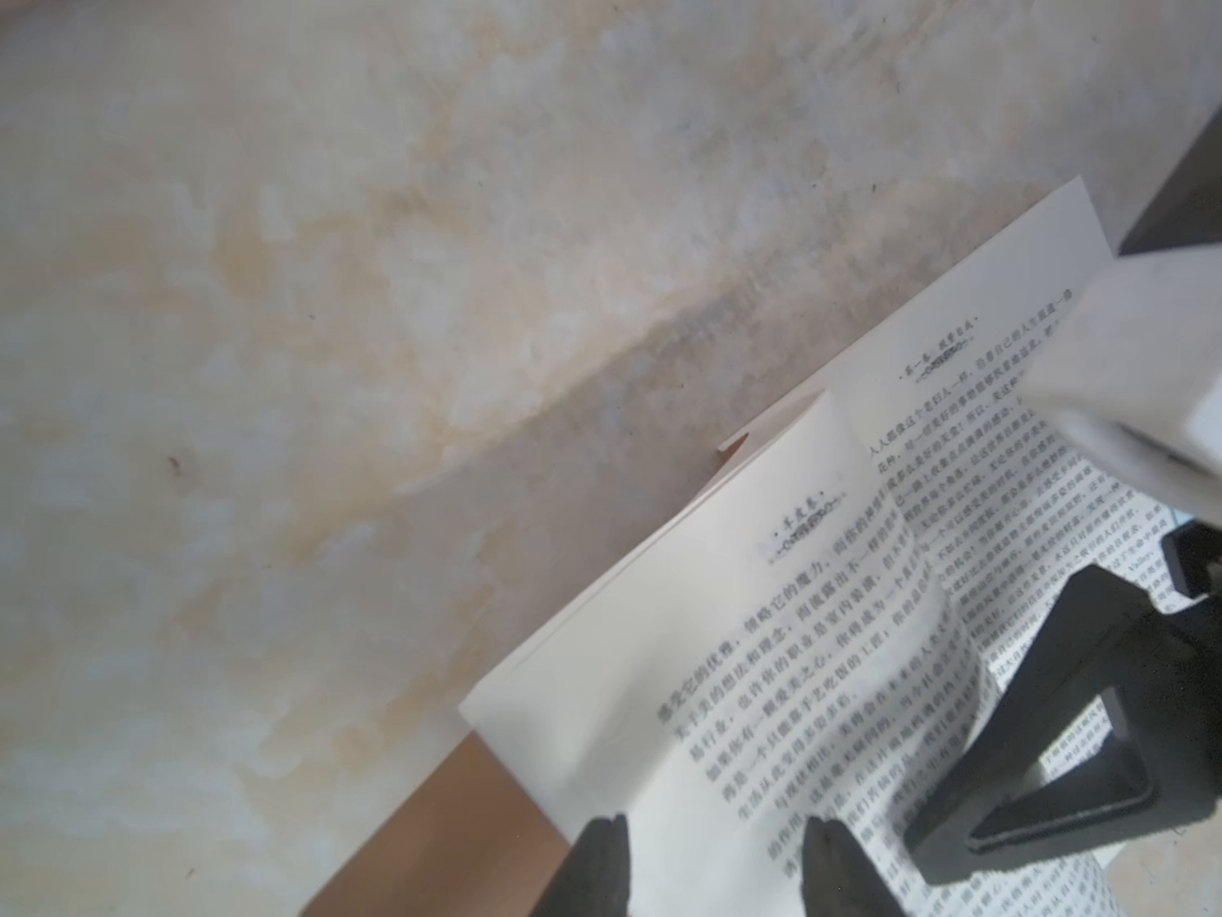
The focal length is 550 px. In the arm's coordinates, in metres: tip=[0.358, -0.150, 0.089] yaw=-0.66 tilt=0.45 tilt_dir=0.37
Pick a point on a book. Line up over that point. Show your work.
Book: pixel (771, 675)
Where the gripper would land: (667, 761)
Offset right in the picture: about 0.025 m
Offset up in the picture: about 0.012 m
Picture right, in the arm's axes = (cos(yaw), sin(yaw)) = (cos(-0.66), sin(-0.66)) = (0.790, -0.613)
Picture up, in the arm's axes = (-sin(yaw), cos(yaw)) = (0.613, 0.790)
Move = offset right * picture right + offset up * picture up = 0.025 * (0.790, -0.613) + 0.012 * (0.613, 0.790) = (0.027, -0.006) m
Target = tip + move = (0.358, -0.150) + (0.027, -0.006) = (0.385, -0.156) m
Distance to move = sqrt(0.027^2 + (-0.006)^2) = 0.028 m
Lined up already (within 0.02 m)? 0.028 >= 0.02, so no
